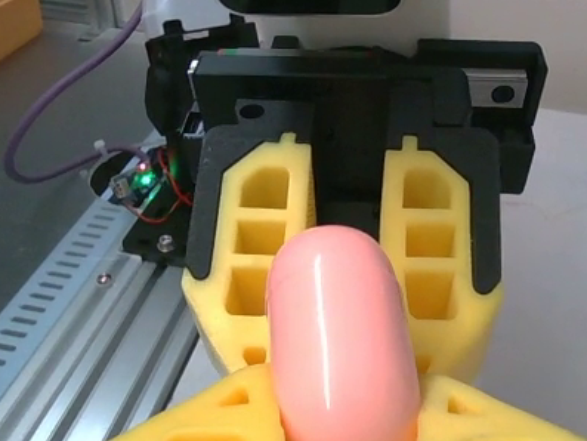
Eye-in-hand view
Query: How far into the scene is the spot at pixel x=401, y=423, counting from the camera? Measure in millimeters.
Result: about 73 mm
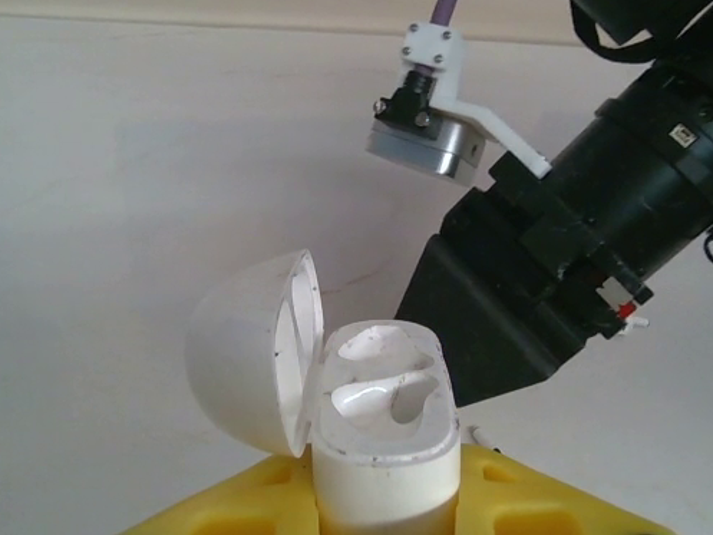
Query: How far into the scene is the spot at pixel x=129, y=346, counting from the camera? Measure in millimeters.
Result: about 284 mm
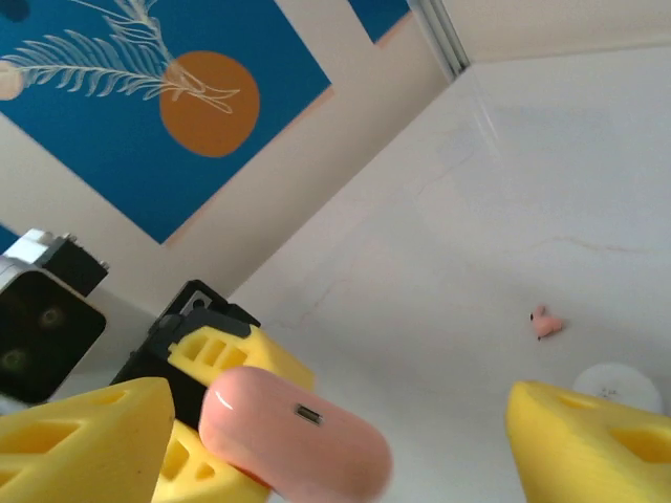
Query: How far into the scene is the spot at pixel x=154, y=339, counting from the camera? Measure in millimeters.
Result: about 181 mm
